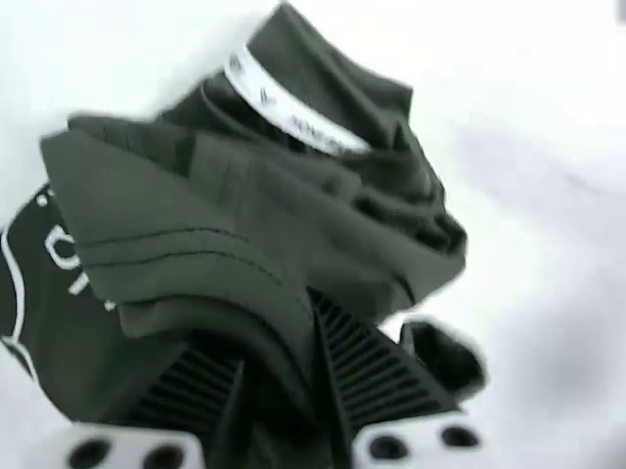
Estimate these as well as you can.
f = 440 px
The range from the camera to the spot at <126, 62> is 167 mm.
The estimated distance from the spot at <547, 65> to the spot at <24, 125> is 202 mm.
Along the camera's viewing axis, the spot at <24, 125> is 175 mm out.
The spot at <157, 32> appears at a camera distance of 164 mm.
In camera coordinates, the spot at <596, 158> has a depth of 176 mm.
